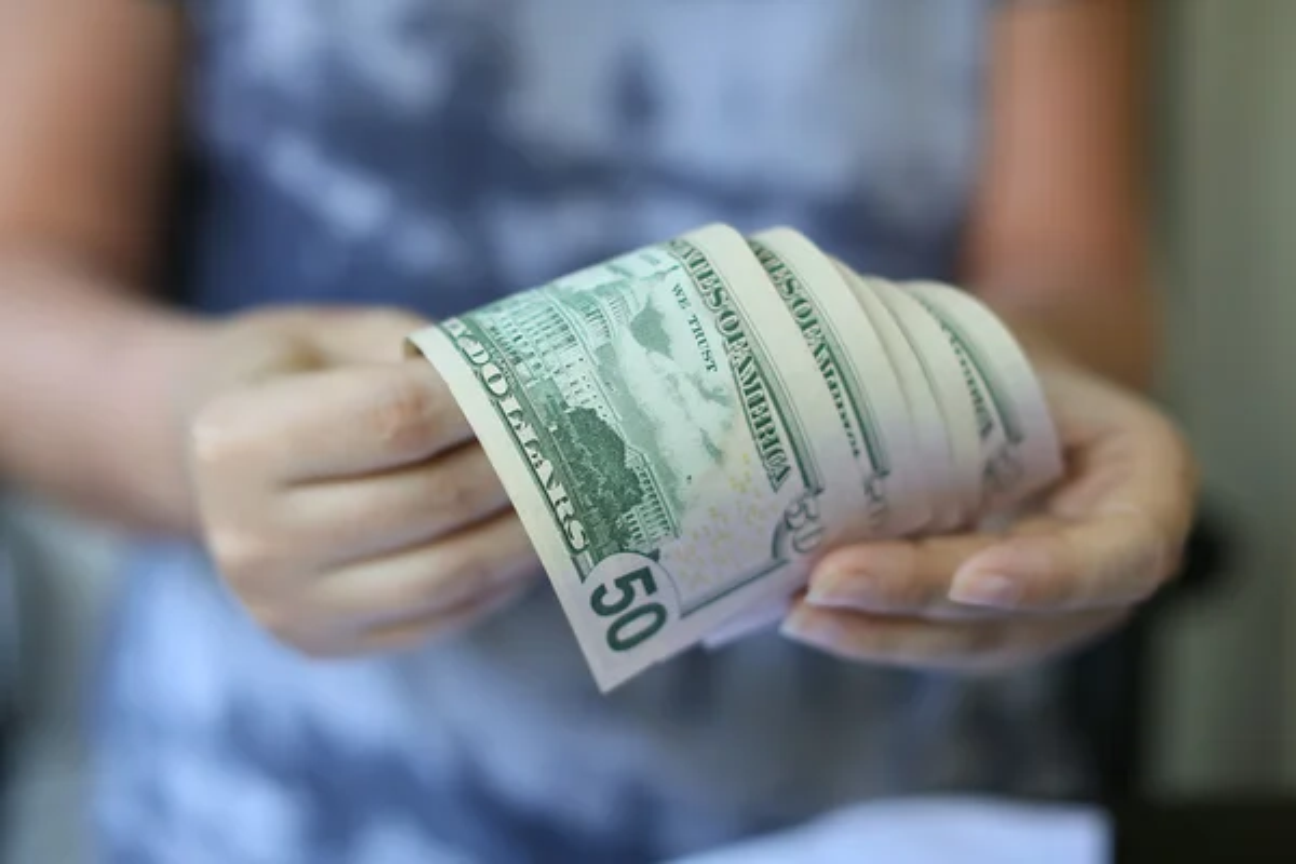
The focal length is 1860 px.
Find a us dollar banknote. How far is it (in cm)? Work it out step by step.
Position in the image: (657, 439)
Edge pixels: (575, 275), (735, 612)
Apparent size = √((735 - 575)² + (612 - 275)²) = 373 px
Real size ≈ 8.5 cm
Depth = focal length × real size / apparent size = 1860 × 8.5 / 373 = 42.4 cm
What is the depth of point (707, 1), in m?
0.566
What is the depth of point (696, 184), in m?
0.569
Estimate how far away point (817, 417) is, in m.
0.426
